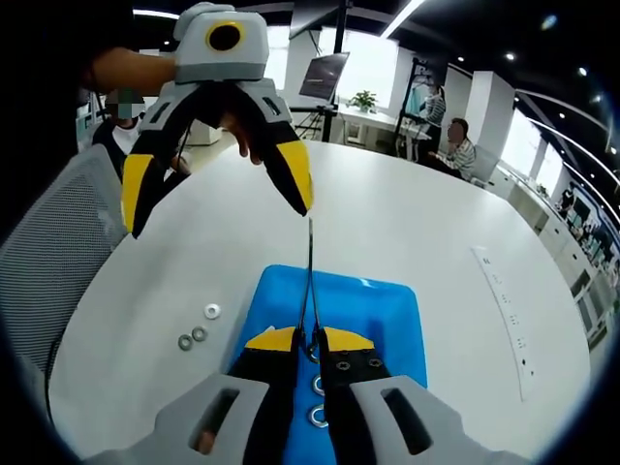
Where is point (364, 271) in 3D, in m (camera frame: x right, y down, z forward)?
(0.062, 0.041, 0.231)

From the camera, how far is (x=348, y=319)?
0.577ft

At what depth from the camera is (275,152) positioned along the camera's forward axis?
0.119 meters

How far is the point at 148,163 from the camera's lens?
86 mm

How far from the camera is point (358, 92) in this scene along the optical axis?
8.143ft

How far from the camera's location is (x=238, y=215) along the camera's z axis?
0.929 feet

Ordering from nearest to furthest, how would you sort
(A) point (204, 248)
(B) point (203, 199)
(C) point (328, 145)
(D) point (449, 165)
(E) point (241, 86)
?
(E) point (241, 86), (A) point (204, 248), (B) point (203, 199), (C) point (328, 145), (D) point (449, 165)

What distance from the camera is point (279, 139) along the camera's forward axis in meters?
0.122

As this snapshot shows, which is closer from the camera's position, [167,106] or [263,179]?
[167,106]

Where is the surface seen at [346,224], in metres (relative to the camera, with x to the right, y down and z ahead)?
(0.051, -0.019, 0.298)

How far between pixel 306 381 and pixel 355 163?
50.9 cm

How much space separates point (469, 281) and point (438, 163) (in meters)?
1.989

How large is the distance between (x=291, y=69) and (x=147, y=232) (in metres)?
4.346

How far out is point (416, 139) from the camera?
1.787m

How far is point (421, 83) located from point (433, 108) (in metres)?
0.260

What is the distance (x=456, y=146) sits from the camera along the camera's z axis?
153.1 centimetres

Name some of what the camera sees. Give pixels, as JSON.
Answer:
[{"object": "tweezers", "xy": [310, 270]}]

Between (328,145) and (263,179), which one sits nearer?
(263,179)
